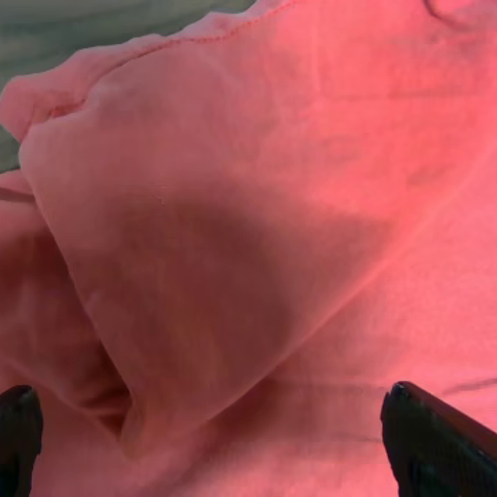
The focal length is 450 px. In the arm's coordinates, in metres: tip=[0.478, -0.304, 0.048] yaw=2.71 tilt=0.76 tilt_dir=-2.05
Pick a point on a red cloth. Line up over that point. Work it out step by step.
Red cloth: pixel (322, 211)
Spot straight below the gripper: (204, 403)
Gap right in the picture ≈ 0.040 m
Gap up in the picture ≈ 0.062 m
Picture right, in the arm's axes = (cos(yaw), sin(yaw)) = (cos(2.71), sin(2.71)) = (-0.908, 0.418)
Picture up, in the arm's axes = (-sin(yaw), cos(yaw)) = (-0.418, -0.908)
Move = gap right × picture right + gap up × picture up = 0.040 × (-0.908, 0.418) + 0.062 × (-0.418, -0.908) = (-0.062, -0.040) m
Goal = tip + move = (0.478, -0.304) + (-0.062, -0.040) = (0.416, -0.344) m
Distance to move = √((-0.062)² + (-0.040)²) = 0.074 m
Lined up to begin with (within 0.02 m)? 0.074 ≥ 0.02, so no
